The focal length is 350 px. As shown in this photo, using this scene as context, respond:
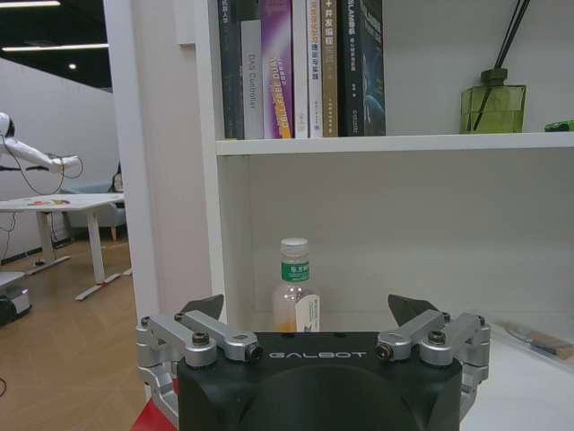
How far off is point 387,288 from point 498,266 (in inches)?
8.80

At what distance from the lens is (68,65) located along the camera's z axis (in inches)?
203.21

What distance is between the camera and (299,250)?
0.500 m

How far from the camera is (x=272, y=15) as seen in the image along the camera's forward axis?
0.481 metres

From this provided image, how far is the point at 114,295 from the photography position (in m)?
2.843

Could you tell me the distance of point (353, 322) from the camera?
69.0 cm

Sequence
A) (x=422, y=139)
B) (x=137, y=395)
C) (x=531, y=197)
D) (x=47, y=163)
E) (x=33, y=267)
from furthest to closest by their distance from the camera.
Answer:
(x=33, y=267), (x=47, y=163), (x=137, y=395), (x=531, y=197), (x=422, y=139)

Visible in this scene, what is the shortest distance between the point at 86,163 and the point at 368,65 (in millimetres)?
4804

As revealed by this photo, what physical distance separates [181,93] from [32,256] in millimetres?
4362

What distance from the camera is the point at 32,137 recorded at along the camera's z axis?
12.686 feet

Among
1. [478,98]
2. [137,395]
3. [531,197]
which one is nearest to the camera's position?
[478,98]

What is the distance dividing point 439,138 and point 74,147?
4965mm

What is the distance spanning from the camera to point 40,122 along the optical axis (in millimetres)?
3988

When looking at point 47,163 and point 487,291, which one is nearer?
point 487,291

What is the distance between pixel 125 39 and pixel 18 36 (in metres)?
5.869

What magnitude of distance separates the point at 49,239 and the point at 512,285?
4.173m

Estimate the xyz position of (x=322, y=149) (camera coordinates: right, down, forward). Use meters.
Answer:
(0.043, -0.089, 0.446)

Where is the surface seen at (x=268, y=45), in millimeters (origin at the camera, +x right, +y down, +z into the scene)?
(-27, -244, 489)

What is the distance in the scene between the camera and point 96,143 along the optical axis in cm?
476.7

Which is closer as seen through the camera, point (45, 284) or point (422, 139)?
point (422, 139)

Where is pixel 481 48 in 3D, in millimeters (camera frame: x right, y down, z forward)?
(346, -309, 628)

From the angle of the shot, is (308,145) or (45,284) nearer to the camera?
(308,145)

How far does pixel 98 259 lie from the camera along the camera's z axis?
2964 millimetres
